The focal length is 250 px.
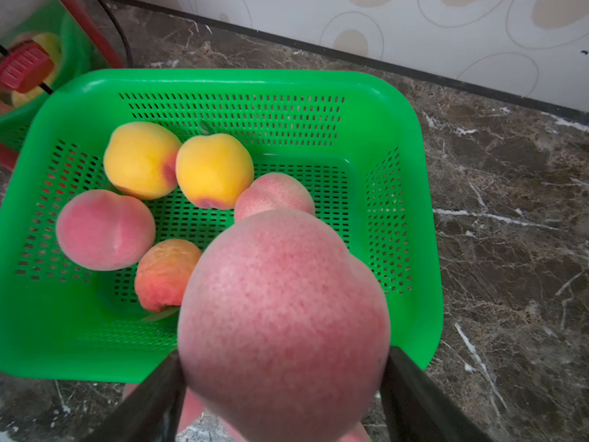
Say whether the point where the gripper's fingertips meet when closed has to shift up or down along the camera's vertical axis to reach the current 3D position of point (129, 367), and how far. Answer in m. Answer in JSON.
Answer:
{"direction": "down", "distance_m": 0.050}

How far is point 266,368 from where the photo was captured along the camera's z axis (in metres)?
0.068

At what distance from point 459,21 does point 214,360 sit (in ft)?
1.498

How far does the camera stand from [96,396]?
0.258 meters

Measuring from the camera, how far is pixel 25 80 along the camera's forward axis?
205mm

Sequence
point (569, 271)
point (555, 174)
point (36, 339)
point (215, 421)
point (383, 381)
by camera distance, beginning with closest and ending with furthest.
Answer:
1. point (383, 381)
2. point (36, 339)
3. point (215, 421)
4. point (569, 271)
5. point (555, 174)

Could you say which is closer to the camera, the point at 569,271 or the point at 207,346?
the point at 207,346

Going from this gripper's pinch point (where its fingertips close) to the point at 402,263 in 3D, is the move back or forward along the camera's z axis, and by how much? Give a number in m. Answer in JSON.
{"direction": "forward", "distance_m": 0.130}

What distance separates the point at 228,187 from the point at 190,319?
188 millimetres

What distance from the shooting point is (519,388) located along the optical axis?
0.878ft

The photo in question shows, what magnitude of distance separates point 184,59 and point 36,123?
222 mm

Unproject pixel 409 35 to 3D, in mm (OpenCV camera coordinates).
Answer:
(167, -253, 366)

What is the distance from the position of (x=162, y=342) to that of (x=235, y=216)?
0.402 feet

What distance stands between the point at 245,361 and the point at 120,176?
0.262 meters

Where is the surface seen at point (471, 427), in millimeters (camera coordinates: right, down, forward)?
(42, 46, 61)

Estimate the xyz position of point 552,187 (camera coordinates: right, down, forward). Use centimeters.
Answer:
(33.0, -4.0, 32.9)

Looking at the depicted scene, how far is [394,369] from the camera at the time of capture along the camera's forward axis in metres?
0.084

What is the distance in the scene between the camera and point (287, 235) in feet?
0.270

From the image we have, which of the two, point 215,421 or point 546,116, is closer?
point 215,421

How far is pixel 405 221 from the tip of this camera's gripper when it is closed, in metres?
0.173

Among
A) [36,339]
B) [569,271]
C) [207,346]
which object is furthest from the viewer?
[569,271]

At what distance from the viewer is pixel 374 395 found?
0.256ft

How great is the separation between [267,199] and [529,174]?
350 millimetres

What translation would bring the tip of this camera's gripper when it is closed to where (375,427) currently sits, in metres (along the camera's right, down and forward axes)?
(0.085, 0.146, 0.160)

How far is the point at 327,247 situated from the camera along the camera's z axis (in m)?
0.083

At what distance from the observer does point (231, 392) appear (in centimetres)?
6.9

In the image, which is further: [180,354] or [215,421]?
[215,421]
